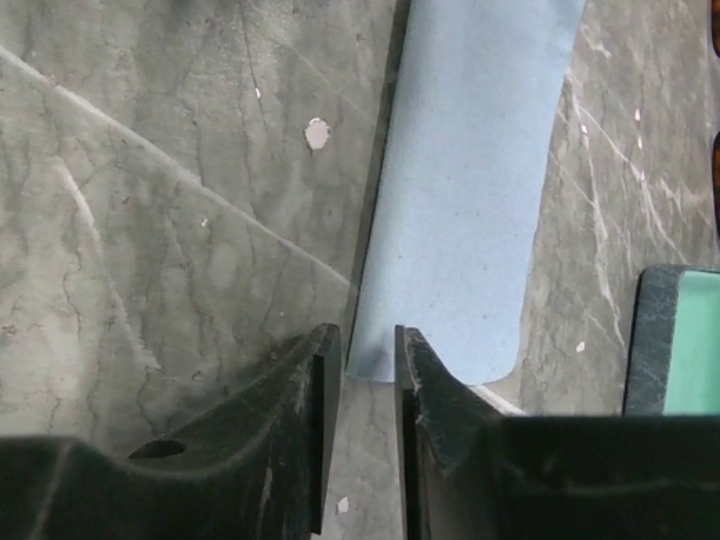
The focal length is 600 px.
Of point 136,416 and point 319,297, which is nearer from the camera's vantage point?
point 136,416

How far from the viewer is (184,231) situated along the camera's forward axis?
0.433 ft

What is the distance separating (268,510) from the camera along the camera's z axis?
0.066 metres

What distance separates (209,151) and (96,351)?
4.8cm

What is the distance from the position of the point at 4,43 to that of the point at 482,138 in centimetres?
12.4

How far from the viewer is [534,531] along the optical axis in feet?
0.098

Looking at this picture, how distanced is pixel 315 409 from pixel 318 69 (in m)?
0.084

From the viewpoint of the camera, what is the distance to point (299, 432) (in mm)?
90

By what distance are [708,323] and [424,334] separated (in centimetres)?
16.6

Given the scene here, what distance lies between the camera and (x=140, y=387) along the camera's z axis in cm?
12.9

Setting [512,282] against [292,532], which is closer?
[292,532]

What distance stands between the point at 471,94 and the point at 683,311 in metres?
0.152

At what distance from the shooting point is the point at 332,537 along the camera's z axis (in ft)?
0.529

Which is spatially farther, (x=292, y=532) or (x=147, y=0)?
(x=147, y=0)

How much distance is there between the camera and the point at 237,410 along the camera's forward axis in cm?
8.9

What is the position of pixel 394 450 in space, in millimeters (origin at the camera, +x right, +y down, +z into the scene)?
(10, 51, 171)

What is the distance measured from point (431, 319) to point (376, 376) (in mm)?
24

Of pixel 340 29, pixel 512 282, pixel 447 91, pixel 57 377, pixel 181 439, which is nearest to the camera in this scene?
pixel 181 439

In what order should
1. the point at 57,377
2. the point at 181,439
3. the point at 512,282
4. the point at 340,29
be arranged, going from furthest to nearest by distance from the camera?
the point at 512,282 → the point at 340,29 → the point at 57,377 → the point at 181,439

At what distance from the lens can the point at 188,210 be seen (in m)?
0.132

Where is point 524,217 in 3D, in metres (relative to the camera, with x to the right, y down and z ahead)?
(0.054, -0.017, 0.193)

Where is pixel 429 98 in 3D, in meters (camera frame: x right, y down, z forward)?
(0.020, -0.048, 0.167)

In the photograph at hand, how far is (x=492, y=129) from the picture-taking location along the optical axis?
182mm
